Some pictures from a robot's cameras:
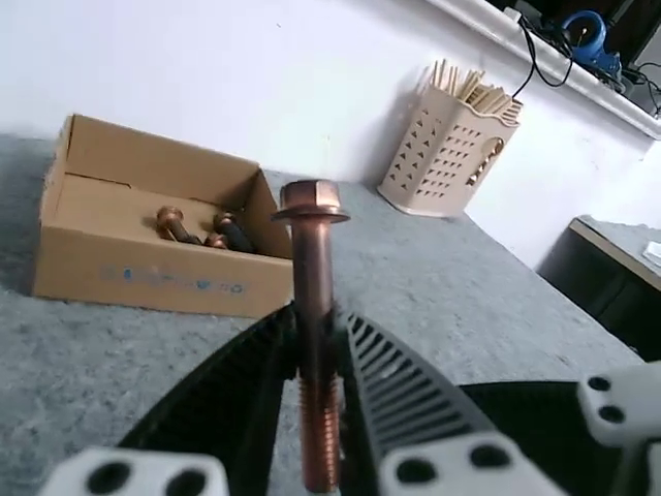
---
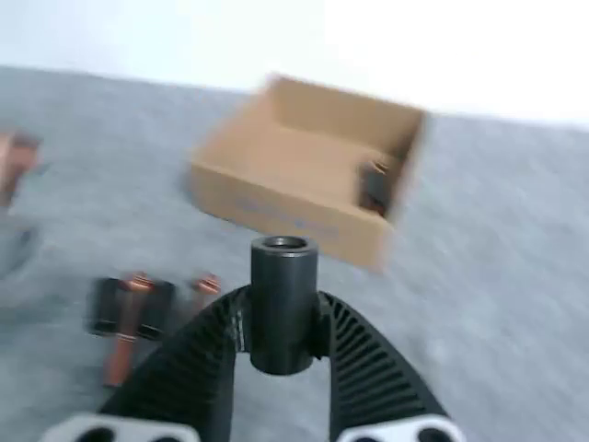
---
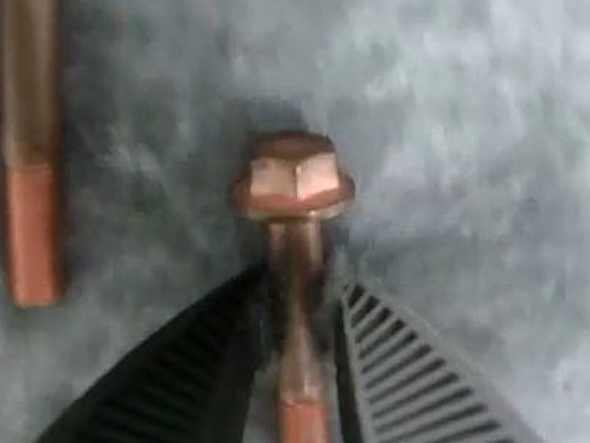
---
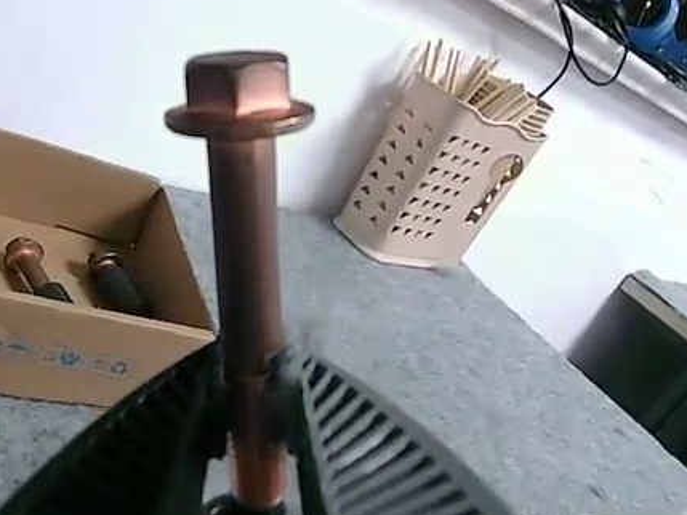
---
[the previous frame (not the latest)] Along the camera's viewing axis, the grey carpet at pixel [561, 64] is 11.0 cm out.
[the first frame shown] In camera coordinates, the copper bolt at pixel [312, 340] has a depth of 11.7 cm.
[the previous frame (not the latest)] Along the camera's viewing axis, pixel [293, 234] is 10.7 cm out.
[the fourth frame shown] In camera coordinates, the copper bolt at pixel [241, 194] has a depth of 10.2 cm.
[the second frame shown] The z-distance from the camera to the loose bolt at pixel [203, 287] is 27.3 cm.
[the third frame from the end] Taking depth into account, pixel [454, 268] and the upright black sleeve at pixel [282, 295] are 22.7 cm apart.
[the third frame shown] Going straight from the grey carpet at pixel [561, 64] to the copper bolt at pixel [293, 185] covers 5.1 cm.
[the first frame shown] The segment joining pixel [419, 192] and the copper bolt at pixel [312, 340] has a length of 52.8 cm.
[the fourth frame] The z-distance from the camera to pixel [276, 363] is 11.6 cm.
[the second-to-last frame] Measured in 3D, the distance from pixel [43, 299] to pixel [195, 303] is 2.7 cm.
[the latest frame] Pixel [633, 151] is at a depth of 97.3 cm.
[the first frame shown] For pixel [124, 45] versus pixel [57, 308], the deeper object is pixel [124, 45].
